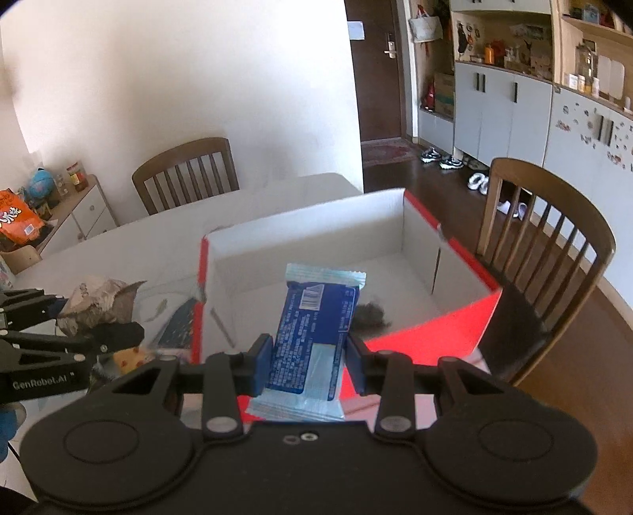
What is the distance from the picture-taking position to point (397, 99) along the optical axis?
266.5cm

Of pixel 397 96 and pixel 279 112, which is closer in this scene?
pixel 279 112

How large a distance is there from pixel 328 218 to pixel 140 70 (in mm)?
1168

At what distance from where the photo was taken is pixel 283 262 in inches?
16.14

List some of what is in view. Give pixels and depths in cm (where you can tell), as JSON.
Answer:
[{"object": "red box", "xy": [431, 329], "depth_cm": 22.4}, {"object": "blue wrapped snack bar", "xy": [312, 332], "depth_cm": 14.5}, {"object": "low white sideboard", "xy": [75, 216], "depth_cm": 89.8}, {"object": "dark door", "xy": [379, 79], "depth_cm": 250.0}, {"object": "orange bag", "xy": [17, 221]}]

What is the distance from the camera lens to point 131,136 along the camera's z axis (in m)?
1.040

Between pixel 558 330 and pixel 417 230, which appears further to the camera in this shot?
pixel 558 330

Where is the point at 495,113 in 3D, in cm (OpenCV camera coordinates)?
(133.2, -112.7, 158.3)

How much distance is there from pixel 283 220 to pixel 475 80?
2263 mm

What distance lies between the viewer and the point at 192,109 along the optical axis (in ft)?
3.461

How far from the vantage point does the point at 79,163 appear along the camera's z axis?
3.296 feet

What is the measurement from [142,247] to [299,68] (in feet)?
3.241

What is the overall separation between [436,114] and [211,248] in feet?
9.011

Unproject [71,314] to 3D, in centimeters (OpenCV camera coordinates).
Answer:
(-16.1, 2.9, 14.9)

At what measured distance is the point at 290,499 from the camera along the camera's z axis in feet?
0.123

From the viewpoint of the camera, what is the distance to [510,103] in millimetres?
1402

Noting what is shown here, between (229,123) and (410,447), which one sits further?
(229,123)

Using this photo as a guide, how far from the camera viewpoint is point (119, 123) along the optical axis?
983 mm
